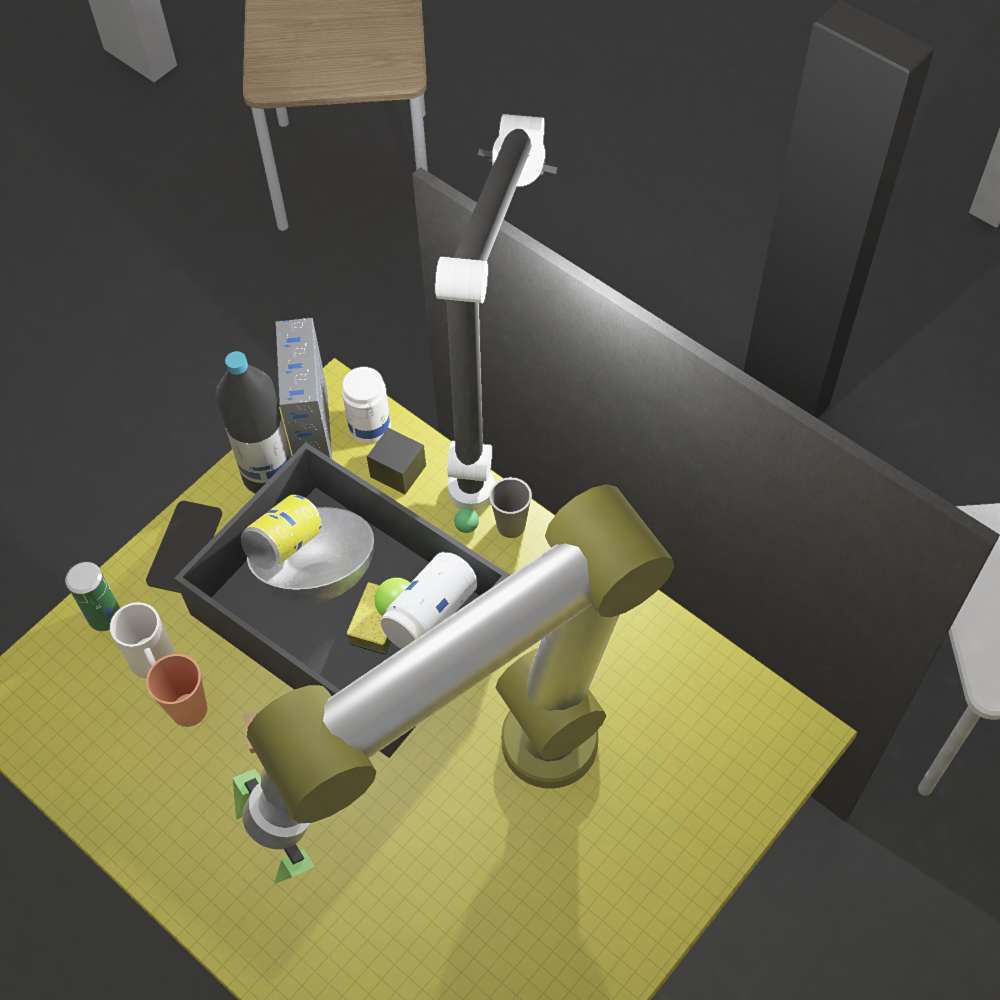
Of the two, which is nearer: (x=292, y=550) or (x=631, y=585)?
(x=631, y=585)

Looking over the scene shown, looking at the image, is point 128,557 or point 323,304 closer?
point 128,557

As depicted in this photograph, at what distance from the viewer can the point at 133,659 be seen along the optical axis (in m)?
2.197

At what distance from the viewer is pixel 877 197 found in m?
2.888

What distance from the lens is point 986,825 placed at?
3038 mm

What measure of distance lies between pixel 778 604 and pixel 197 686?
1.043 meters

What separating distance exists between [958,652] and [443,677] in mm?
1386

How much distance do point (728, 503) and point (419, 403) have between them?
1298mm

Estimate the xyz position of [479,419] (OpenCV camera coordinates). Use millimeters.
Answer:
(-31, -121, 2225)

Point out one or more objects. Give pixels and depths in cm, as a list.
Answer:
- cup [510,506]: 237.1 cm

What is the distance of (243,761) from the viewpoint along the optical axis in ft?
7.155

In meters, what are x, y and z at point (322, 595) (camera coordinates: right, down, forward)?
(-0.262, 0.141, 2.192)

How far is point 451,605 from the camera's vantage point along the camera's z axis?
7.075ft

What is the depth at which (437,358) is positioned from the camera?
2.857 metres

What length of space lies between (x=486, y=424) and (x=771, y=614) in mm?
675

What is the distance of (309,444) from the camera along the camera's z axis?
236.7cm

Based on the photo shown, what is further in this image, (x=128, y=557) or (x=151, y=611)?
(x=128, y=557)

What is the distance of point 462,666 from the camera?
1706mm
